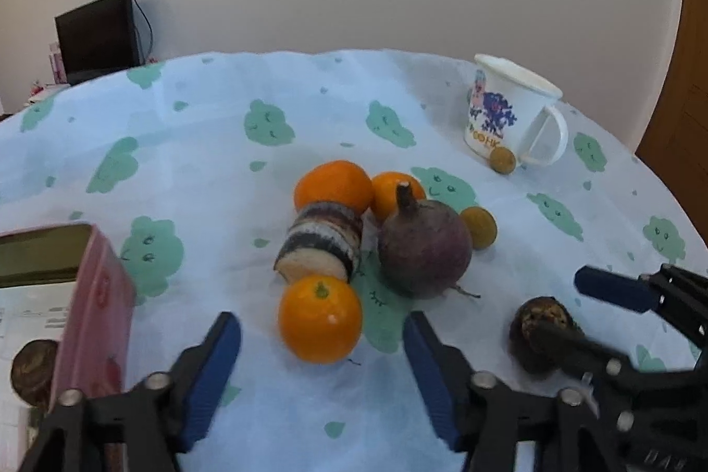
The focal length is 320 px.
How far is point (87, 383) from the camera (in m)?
0.087
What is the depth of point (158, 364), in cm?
12.7
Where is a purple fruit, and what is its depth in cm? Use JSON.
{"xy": [424, 245], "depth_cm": 14.3}
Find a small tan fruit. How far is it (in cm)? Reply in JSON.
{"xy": [502, 161], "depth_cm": 26.2}
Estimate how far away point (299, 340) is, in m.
0.123
